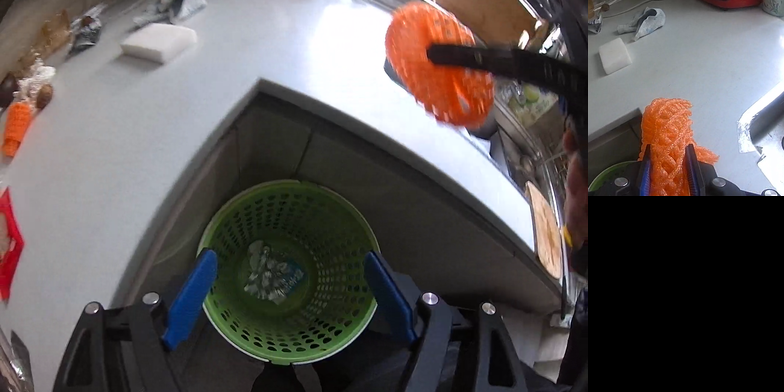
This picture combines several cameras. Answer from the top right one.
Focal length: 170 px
**Question:** Guess how far the tabletop @ 697,57 is from the lens. A rough figure will do. Spell it out.
**Answer:** Thirty-four centimetres

**Question:** Guess how far point 654,61 is from the lens. A rough figure will do. Spell it out.
**Answer:** Thirty-four centimetres

**Question:** Guess how far point 617,65 is from the lens. A rough figure will do. Spell it out.
**Answer:** Thirty-three centimetres

**Question:** Guess how far point 648,87 is from the lens. A rough figure will do. Spell it out.
**Answer:** Thirty centimetres

**Question:** Guess how far point 746,43 is from the lens. A rough figure will do. Spell it out.
**Answer:** Thirty-seven centimetres

